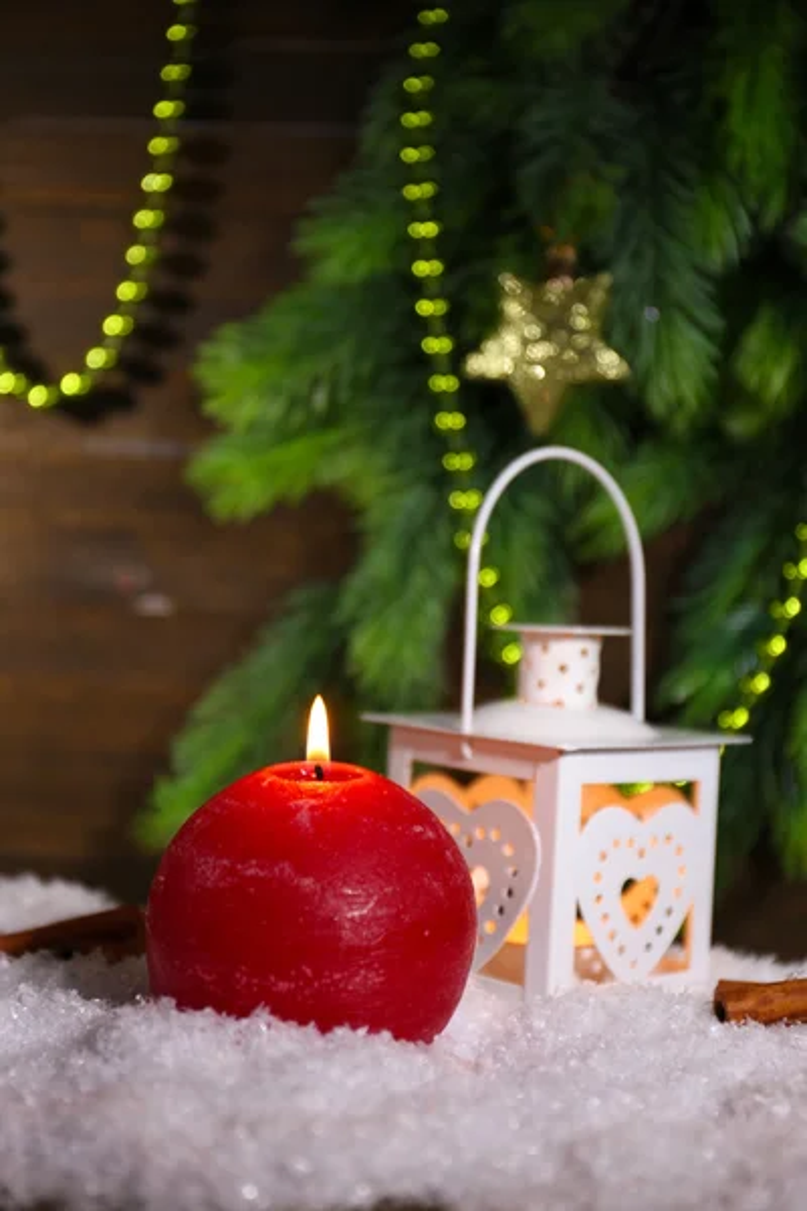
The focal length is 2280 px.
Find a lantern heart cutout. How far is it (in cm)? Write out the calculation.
Position in the image: (493, 862)
Edges: (446, 780), (503, 943)
Span in the image = sqrt((503 - 446)^2 + (943 - 780)^2) = 173 px
Physical span: about 4.7 cm
Distance from the camera = focal length * physical span / span in the image = 2280 * 4.7 / 173 = 61.9 cm
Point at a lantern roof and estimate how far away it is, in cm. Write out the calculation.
Position in the image: (555, 739)
Edges: (366, 719), (745, 743)
Span in the image = sqrt((745 - 366)^2 + (743 - 719)^2) = 380 px
Physical span: about 10.7 cm
Distance from the camera = focal length * physical span / span in the image = 2280 * 10.7 / 380 = 64.2 cm
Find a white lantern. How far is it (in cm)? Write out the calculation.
Position in the image: (573, 802)
Edges: (497, 479), (618, 979)
Span in the image = sqrt((618 - 497)^2 + (979 - 479)^2) = 514 px
Physical span: about 14.3 cm
Distance from the camera = focal length * physical span / span in the image = 2280 * 14.3 / 514 = 63.4 cm
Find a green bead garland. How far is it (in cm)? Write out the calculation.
Position in the image: (436, 311)
Edges: (418, 15), (509, 663)
Span in the image = sqrt((509 - 418)^2 + (663 - 15)^2) = 654 px
Physical span: about 21.9 cm
Distance from the camera = focal length * physical span / span in the image = 2280 * 21.9 / 654 = 76.3 cm
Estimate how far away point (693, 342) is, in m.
0.72
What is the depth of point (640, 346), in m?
0.72
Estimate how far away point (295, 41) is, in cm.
83.4
